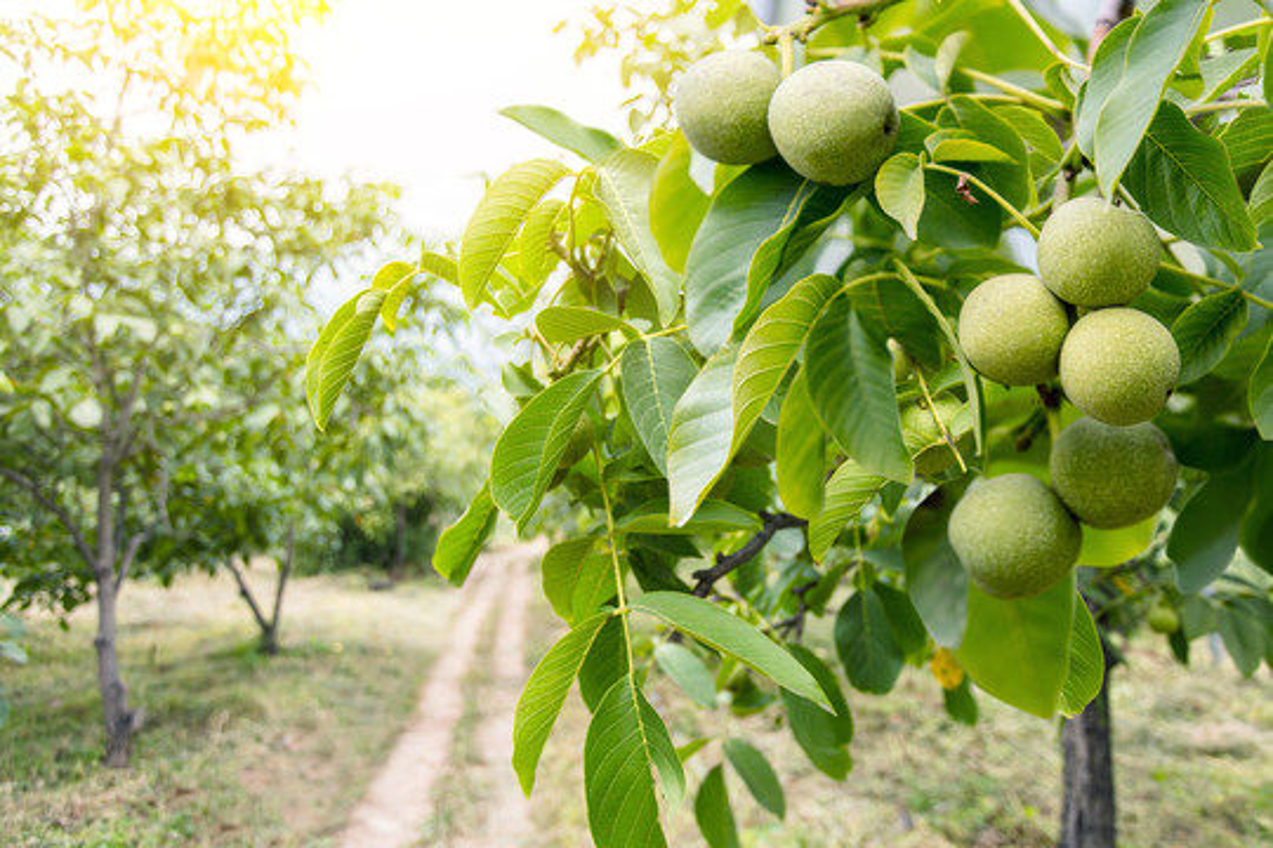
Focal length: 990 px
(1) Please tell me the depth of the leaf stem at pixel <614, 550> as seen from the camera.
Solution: 47.0 cm
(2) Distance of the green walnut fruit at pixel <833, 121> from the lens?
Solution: 34.7 cm
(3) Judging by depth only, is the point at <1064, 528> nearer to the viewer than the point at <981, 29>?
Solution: yes
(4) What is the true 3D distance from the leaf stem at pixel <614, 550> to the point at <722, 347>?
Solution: 14.1 cm
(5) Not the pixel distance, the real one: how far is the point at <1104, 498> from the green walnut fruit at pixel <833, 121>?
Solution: 16.7 cm
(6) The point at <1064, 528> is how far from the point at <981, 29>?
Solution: 31.0 cm
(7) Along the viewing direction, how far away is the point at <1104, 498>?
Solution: 35.8 cm
